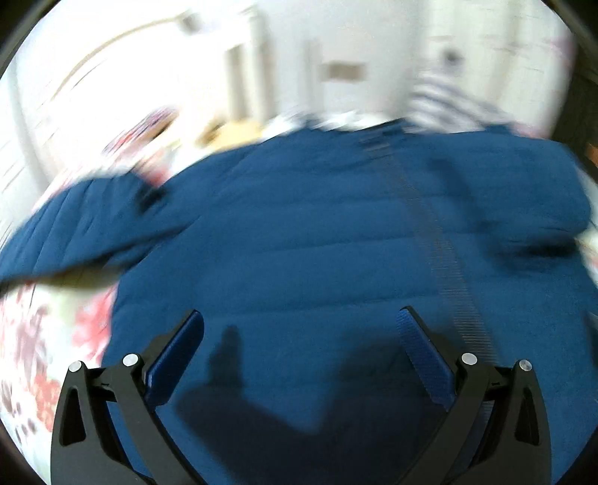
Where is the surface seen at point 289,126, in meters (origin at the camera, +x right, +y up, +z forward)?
(-0.044, 0.450, 0.782)

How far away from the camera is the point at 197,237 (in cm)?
18.1

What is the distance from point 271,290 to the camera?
146 millimetres

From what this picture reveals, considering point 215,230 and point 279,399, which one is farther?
point 215,230

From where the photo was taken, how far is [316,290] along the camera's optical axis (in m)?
0.144

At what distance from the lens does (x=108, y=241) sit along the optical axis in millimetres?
159

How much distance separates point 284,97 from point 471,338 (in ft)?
3.437

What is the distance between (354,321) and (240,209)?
5.41 inches

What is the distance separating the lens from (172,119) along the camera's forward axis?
702mm

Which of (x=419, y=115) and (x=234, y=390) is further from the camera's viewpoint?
(x=419, y=115)

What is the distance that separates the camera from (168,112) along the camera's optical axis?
0.686m

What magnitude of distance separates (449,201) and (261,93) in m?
0.899

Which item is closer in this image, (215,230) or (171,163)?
(215,230)

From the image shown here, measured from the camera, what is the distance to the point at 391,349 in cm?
11.4

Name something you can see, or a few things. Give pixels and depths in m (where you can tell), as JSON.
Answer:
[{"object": "floral bedsheet", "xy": [41, 336]}, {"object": "blue quilted jacket", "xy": [318, 231], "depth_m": 0.178}]

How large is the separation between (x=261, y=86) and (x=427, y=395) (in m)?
1.029

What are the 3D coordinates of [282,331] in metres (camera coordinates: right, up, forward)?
(-0.011, -0.050, 0.127)

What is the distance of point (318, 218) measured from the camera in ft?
0.615
